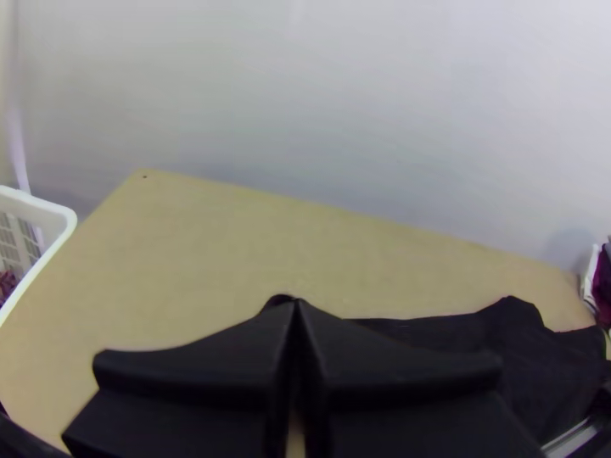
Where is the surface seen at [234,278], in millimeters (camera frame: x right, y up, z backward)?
(-72, -51, -290)

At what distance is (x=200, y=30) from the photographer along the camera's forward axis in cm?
34.7

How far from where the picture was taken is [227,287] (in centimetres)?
27.8

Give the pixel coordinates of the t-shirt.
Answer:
(535, 365)

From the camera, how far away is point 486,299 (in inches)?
13.76

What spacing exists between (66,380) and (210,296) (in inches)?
6.32

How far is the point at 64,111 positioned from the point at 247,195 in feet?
1.416

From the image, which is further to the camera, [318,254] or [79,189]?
[79,189]

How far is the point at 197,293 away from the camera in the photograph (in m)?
0.262

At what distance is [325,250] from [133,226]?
24.1 centimetres

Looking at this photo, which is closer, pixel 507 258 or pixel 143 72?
pixel 143 72

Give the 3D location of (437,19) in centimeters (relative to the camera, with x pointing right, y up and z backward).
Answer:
(19.9, 31.2, -31.9)

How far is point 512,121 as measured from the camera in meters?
0.403

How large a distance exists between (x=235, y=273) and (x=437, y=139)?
384 mm

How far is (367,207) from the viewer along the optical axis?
0.522 meters

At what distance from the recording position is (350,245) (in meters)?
0.381

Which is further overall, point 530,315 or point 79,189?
point 79,189

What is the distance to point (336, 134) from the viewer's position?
17.74 inches
